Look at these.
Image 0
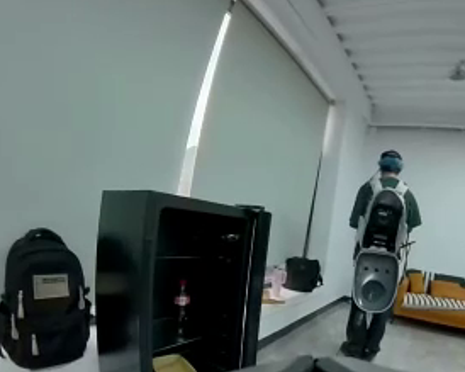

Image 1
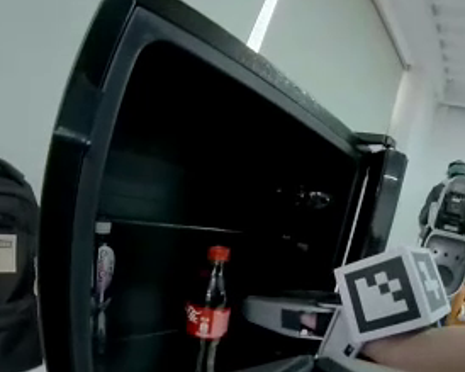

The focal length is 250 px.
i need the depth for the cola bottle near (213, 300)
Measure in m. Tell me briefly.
0.35 m or so.
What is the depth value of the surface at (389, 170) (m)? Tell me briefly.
I'd say 0.33 m.
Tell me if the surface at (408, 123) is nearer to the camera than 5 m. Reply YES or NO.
YES.
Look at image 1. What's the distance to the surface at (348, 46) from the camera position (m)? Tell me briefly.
It's roughly 1.57 m from the lens.
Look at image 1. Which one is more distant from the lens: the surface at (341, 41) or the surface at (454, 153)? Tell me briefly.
The surface at (454, 153) is further.
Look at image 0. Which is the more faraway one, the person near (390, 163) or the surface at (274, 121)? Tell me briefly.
The surface at (274, 121), it's more distant.
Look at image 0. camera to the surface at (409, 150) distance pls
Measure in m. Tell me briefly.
Its depth is about 3.20 m.
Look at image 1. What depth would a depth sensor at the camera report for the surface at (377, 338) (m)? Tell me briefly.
Roughly 0.15 m.
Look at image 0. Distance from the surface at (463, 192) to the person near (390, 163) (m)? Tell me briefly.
It comes to 2.07 m.
